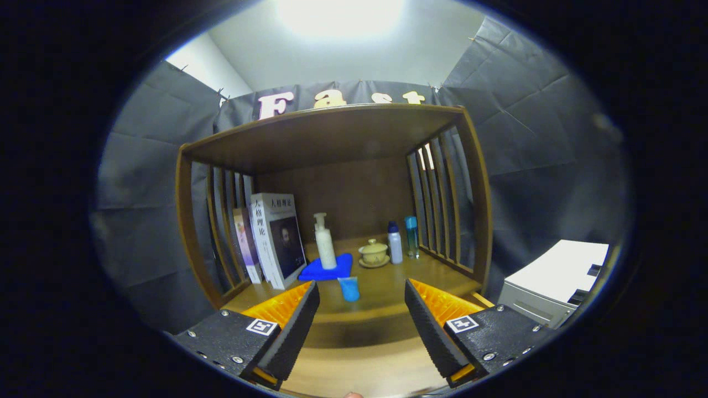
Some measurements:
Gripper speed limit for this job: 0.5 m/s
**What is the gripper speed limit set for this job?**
The gripper speed limit is 0.5 m/s.

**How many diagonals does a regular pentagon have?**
A regular pentagon has five diagonals.

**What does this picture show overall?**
A two-jawed gripper faces a wooden shelf holding books, bottles, a lidded bowl and other small items, with dark sheeting around it.

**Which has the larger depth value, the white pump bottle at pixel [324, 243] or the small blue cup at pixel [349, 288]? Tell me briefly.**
The white pump bottle is further away.

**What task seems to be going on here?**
Handling items on a shelf

